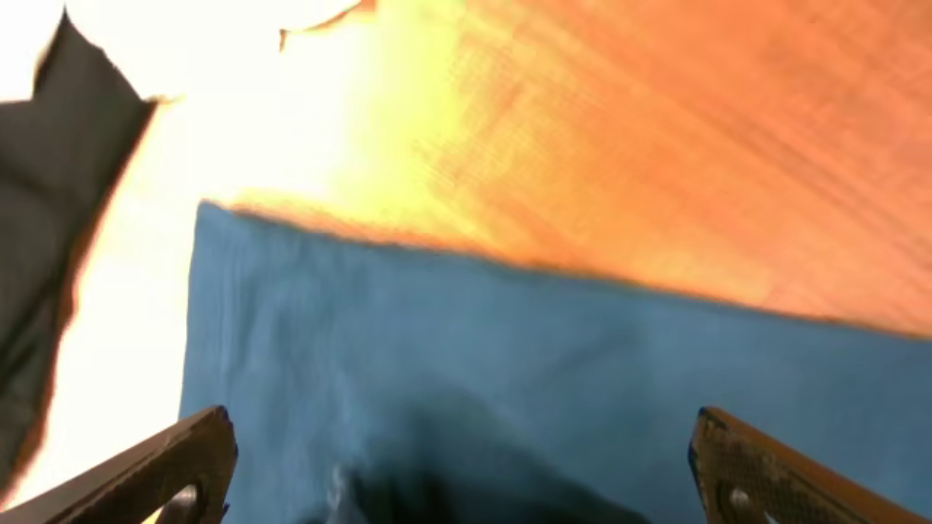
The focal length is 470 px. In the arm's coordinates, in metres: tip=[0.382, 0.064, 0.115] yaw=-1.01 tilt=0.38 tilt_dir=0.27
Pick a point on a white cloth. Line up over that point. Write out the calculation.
White cloth: pixel (176, 42)
Going straight down, the gripper lands at: (434, 309)
Error right in the image ≈ -0.105 m
Error up in the image ≈ 0.113 m
Image right, in the arm's axes = (cos(yaw), sin(yaw)) = (cos(-1.01), sin(-1.01)) = (0.532, -0.847)
Image up, in the arm's axes = (-sin(yaw), cos(yaw)) = (0.847, 0.532)
Move = error right * image right + error up * image up = -0.105 * (0.532, -0.847) + 0.113 * (0.847, 0.532) = (0.040, 0.149) m
Goal = tip + move = (0.382, 0.064) + (0.040, 0.149) = (0.422, 0.213) m
Distance to move = sqrt(0.040^2 + 0.149^2) = 0.154 m
Lined up before moving (within 0.02 m)? 0.154 >= 0.02, so no
